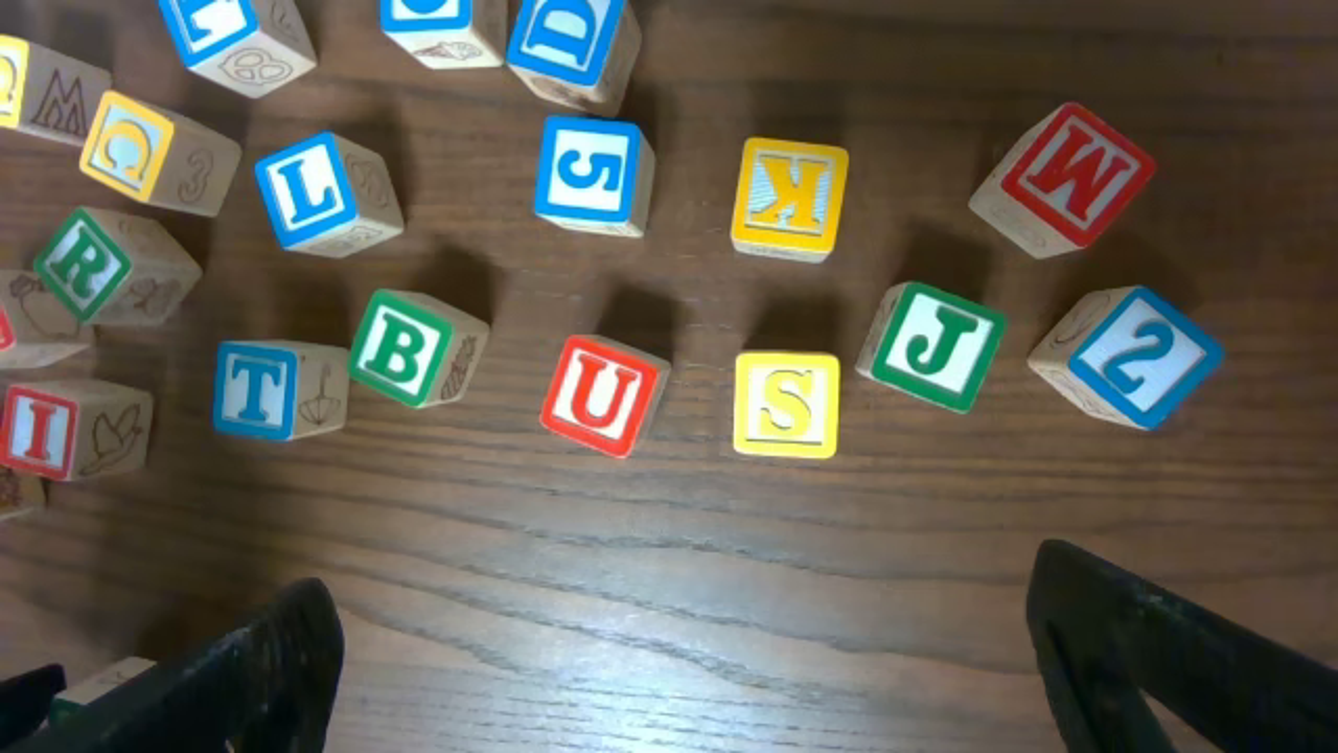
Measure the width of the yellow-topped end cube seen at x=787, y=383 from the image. Around 0.029 metres across.
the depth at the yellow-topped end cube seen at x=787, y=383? Estimated at 0.198 metres.
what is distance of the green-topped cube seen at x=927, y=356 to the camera I'd estimate 0.191 metres.
